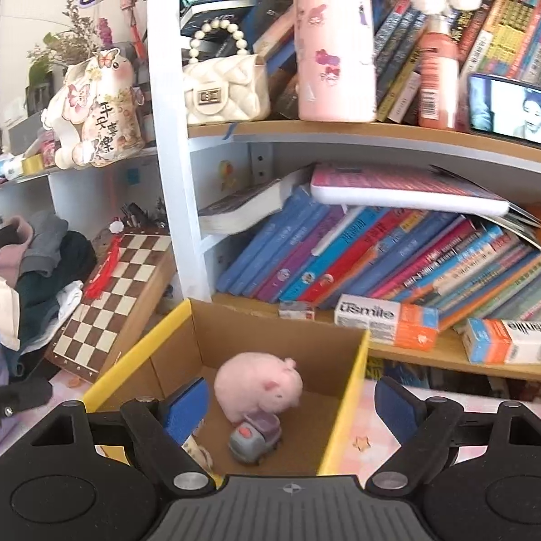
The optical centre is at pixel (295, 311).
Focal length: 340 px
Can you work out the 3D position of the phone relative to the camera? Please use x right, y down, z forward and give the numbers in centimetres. [23.8, -20.6, 26.1]
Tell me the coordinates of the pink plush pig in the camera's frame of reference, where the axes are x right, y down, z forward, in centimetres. [-4.1, 8.9, 36.8]
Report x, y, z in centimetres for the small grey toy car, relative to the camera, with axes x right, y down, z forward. [-3.4, 14.3, 33.6]
